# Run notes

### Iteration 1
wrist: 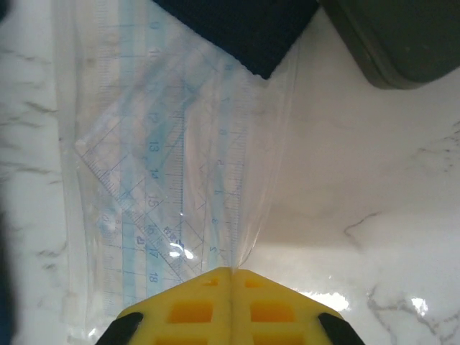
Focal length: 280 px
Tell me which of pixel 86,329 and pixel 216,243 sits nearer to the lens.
Pixel 216,243
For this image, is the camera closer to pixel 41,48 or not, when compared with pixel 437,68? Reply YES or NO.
NO
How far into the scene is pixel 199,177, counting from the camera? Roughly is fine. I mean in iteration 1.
11cm

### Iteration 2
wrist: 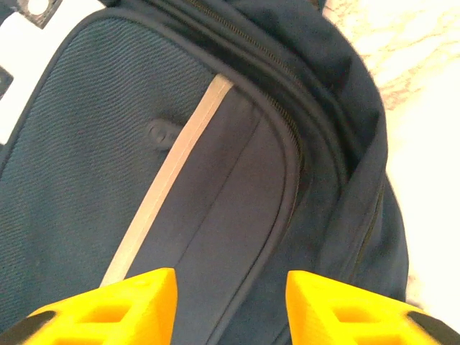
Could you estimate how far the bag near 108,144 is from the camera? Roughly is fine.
15cm

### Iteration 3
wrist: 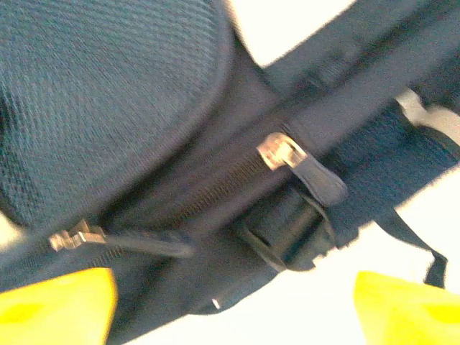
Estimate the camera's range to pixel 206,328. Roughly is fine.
17cm
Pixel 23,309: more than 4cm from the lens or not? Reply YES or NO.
YES
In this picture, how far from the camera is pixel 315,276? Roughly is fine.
18cm
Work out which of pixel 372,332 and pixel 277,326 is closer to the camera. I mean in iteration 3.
Pixel 372,332
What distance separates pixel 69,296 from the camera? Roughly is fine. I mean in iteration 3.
7cm
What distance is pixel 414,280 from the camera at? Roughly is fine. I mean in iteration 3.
19cm
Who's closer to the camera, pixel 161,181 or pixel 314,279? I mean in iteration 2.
Pixel 314,279
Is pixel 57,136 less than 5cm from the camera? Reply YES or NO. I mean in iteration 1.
NO
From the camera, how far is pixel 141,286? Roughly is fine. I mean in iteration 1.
13cm
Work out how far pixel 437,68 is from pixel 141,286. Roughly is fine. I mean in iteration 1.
13cm
